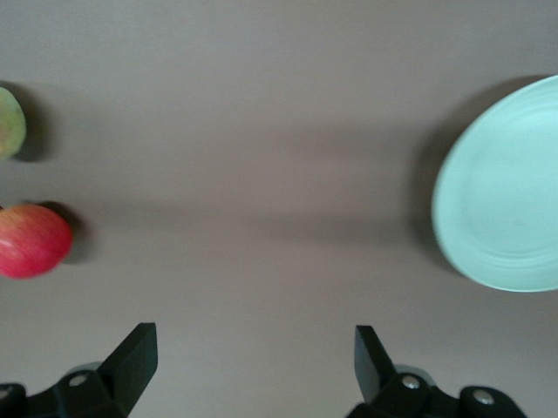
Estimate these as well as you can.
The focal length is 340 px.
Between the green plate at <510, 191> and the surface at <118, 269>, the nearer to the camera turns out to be the green plate at <510, 191>.
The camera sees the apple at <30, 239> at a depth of 32.7 cm.
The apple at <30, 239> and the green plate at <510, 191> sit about 48.3 cm from each other.
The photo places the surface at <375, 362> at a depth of 11.7 cm.
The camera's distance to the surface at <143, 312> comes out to 42.7 cm.
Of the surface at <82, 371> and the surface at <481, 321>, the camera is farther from the surface at <481, 321>.
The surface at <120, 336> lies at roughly 44.4 cm from the camera.
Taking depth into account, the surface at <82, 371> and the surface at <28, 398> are 1.6 cm apart.
